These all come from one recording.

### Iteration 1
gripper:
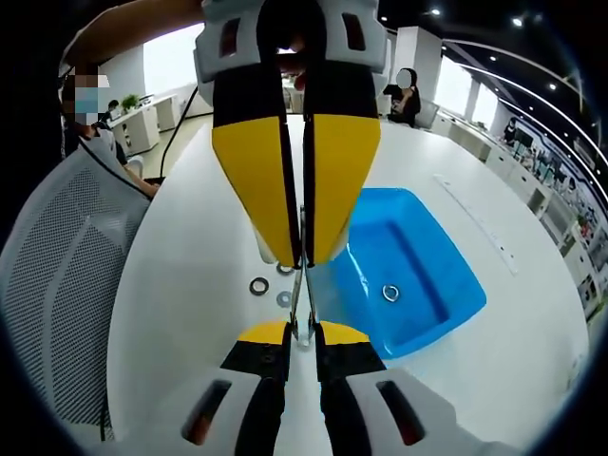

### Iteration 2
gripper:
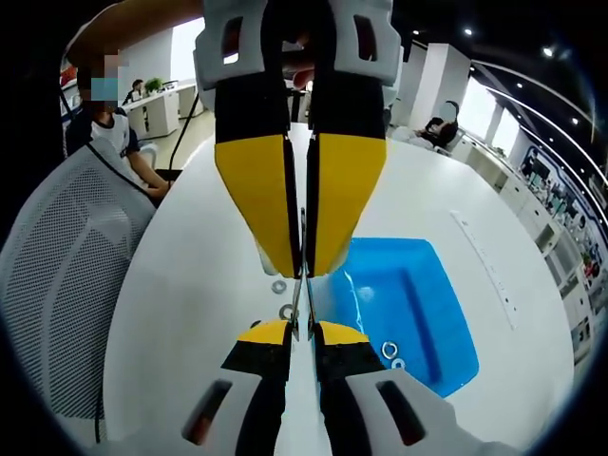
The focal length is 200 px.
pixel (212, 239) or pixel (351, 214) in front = pixel (351, 214)
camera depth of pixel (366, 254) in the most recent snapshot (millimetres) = 203
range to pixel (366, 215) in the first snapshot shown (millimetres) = 237
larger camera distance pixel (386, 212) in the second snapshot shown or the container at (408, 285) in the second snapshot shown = pixel (386, 212) in the second snapshot shown
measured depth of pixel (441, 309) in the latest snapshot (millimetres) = 166
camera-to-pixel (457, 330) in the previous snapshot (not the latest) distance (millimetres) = 149
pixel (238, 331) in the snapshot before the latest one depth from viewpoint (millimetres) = 147
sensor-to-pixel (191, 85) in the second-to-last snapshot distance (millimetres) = 2723
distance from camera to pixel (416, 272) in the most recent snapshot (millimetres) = 216
